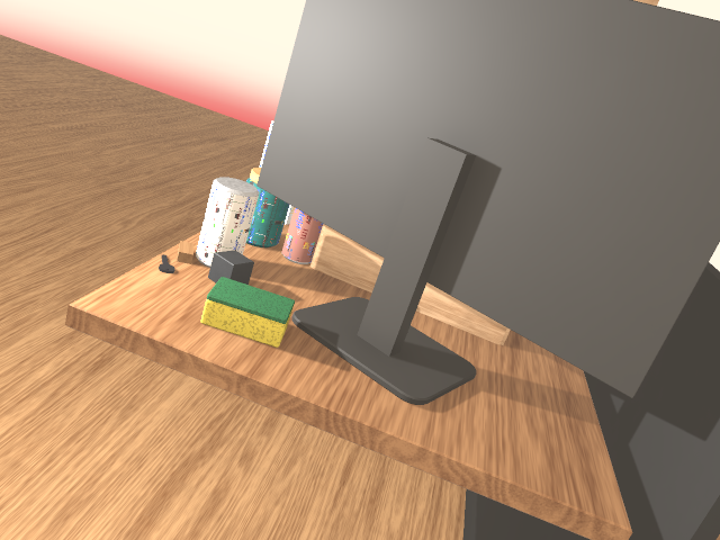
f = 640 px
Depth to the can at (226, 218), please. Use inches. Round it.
35

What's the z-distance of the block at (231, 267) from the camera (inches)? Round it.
33

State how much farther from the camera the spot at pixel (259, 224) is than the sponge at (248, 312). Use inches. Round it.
11

